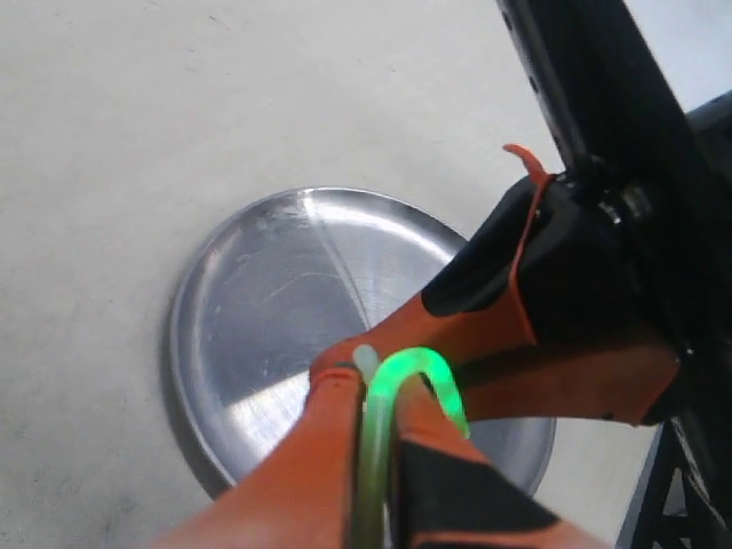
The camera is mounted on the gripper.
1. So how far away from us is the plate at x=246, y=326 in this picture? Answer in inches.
14.5 inches from the camera.
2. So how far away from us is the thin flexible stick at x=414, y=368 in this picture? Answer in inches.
4.0 inches from the camera.
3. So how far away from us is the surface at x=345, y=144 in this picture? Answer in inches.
20.7 inches from the camera.
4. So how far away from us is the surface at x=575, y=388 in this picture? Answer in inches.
5.7 inches from the camera.
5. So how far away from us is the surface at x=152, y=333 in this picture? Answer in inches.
13.5 inches from the camera.
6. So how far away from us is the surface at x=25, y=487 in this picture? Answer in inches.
10.7 inches from the camera.
